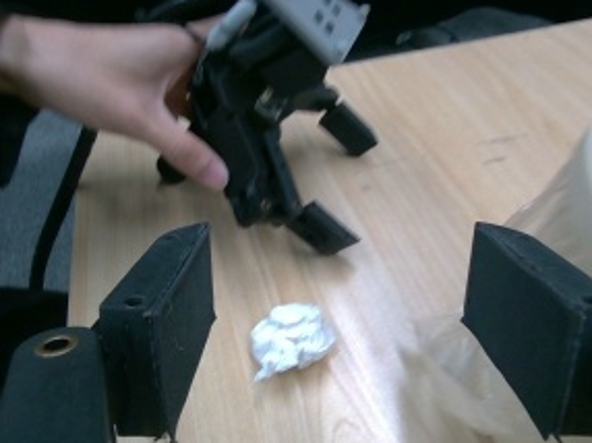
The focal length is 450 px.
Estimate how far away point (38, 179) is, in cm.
123.6
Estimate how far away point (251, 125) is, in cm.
23.6
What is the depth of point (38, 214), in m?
1.14
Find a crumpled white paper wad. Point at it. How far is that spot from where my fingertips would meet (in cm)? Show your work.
Where the fingertips would meet: pixel (339, 251), depth: about 11.2 cm
Crumpled white paper wad: pixel (290, 340), depth: about 21.9 cm
Ahead = object depth - fingertip depth = 21.9 - 11.2 = 10.7 cm
Right of the fingertips: about -1.5 cm
Down from the fingertips: about 5.0 cm
Distance = sqrt(ahead^2 + right^2 + down^2) = sqrt(10.7^2 + (-1.5)^2 + 5.0^2) = 11.9 cm
